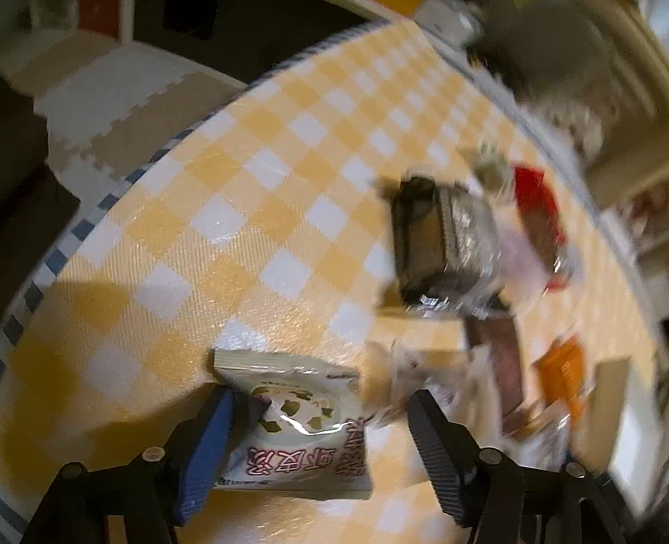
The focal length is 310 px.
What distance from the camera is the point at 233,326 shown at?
0.513ft

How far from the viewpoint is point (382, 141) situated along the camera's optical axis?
0.786 ft

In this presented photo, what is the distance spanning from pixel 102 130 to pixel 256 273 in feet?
2.189

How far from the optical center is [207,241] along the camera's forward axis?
166 mm

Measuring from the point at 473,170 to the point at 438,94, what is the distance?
0.100m

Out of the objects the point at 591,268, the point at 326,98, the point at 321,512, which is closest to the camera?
the point at 321,512

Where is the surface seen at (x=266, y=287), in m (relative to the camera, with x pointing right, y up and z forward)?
(-0.036, -0.008, 0.172)

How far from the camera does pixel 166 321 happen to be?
143 mm

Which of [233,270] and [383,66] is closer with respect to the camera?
[233,270]

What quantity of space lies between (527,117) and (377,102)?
308 mm

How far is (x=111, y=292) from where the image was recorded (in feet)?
0.440

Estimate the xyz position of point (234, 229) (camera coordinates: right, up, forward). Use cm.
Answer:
(-5.5, 2.4, 17.4)

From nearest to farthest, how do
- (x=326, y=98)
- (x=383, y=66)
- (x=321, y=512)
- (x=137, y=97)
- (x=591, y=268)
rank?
1. (x=321, y=512)
2. (x=326, y=98)
3. (x=383, y=66)
4. (x=591, y=268)
5. (x=137, y=97)

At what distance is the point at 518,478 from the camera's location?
0.061 metres

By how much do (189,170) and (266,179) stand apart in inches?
1.86

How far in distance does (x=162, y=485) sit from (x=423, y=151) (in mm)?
278

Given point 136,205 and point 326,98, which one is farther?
point 326,98

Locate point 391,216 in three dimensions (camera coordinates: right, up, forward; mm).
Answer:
(39, 38, 219)

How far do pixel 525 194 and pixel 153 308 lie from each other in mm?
320

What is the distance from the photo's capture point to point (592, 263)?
1.122 ft

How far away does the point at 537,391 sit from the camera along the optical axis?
9.05 inches

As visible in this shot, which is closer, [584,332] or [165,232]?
[165,232]

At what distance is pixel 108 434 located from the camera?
0.111m
